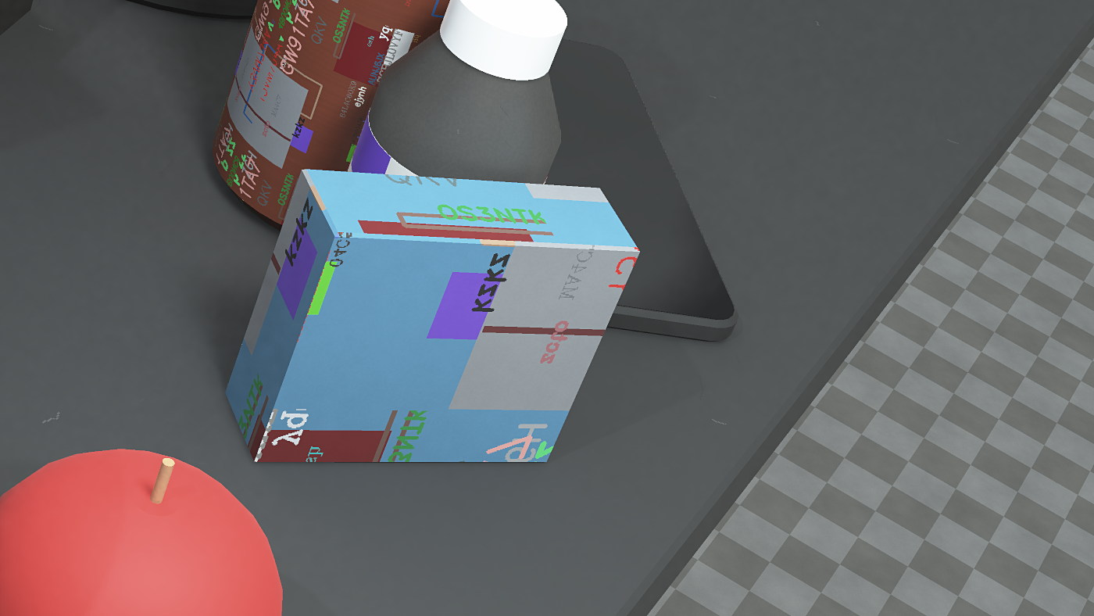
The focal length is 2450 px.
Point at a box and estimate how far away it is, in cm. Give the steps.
Location: (427, 319)
Opposite edges: (253, 313), (601, 336)
Apparent size = √((601 − 253)² + (336 − 313)²) = 349 px
Actual size ≈ 8.9 cm
Distance = focal length × actual size / apparent size = 2450 × 8.9 / 349 = 62.5 cm
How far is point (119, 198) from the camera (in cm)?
68.5
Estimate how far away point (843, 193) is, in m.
0.832
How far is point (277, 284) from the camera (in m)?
0.603
